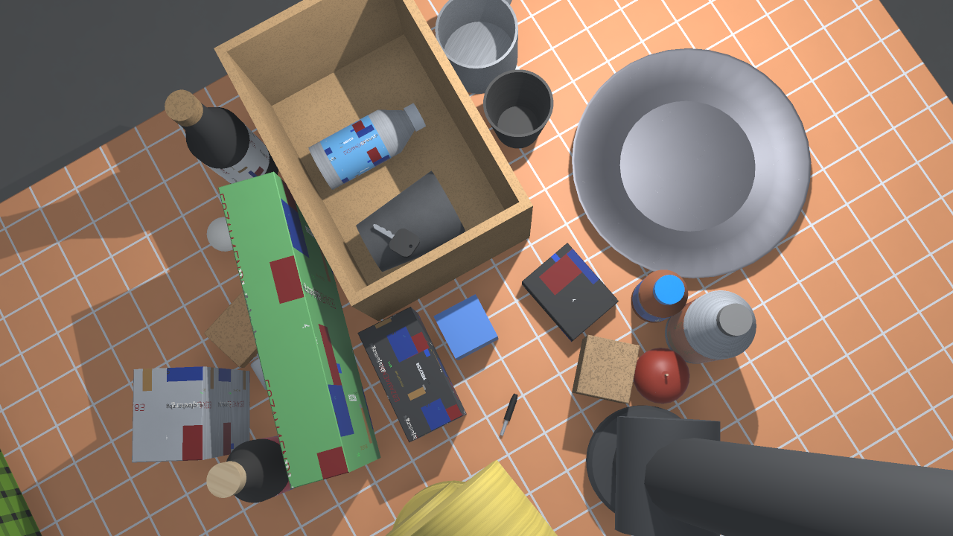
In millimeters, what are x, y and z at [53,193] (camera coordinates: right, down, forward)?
(-505, -89, 1046)

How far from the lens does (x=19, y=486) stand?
0.997 meters

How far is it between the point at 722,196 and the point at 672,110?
11.7cm

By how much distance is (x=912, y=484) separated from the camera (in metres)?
0.469

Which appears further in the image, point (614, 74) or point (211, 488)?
point (614, 74)

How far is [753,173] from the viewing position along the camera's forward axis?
1.011 metres

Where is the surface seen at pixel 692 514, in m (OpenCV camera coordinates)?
(0.171, 0.195, 0.693)

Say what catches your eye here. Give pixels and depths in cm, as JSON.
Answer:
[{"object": "bottle", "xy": [659, 296], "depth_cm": 89.1}]

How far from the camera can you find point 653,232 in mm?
1002

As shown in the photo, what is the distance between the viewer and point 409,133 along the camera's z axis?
1.000 m

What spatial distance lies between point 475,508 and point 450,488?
1.027 feet

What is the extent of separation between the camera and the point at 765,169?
3.305 ft

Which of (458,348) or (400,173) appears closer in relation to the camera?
(458,348)

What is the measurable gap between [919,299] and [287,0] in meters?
1.564

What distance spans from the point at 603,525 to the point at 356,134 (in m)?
0.514

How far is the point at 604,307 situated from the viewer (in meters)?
0.970

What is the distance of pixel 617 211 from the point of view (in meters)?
1.004

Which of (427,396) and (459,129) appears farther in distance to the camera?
(459,129)
